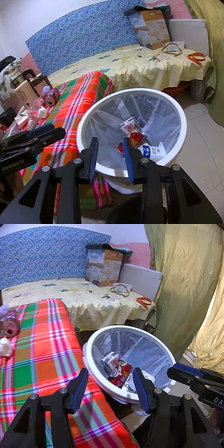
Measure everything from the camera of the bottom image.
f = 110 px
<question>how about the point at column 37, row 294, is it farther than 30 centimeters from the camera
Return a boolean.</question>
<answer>True</answer>
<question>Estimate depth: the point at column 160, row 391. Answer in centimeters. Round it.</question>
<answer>Approximately 7 centimeters.</answer>
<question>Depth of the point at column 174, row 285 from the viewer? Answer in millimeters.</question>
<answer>Approximately 769 millimeters.</answer>
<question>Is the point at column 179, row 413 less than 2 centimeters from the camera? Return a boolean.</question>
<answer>False</answer>
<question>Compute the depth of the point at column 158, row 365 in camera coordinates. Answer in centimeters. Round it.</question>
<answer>Approximately 30 centimeters.</answer>
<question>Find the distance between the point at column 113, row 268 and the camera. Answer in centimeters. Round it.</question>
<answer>Approximately 114 centimeters.</answer>
